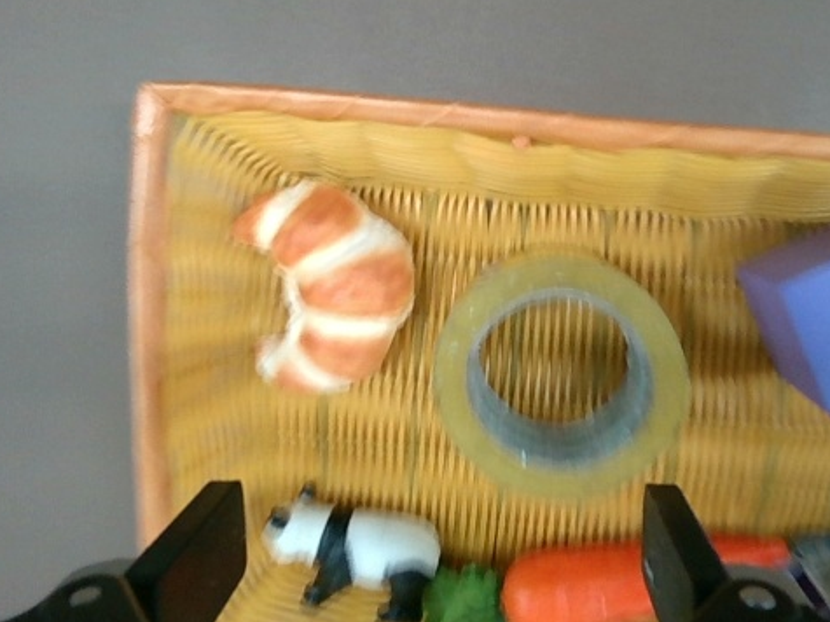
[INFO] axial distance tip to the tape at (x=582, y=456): 143 millimetres
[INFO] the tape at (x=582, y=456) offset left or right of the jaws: right: 54 millimetres
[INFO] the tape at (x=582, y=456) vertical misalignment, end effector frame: down: 37 millimetres
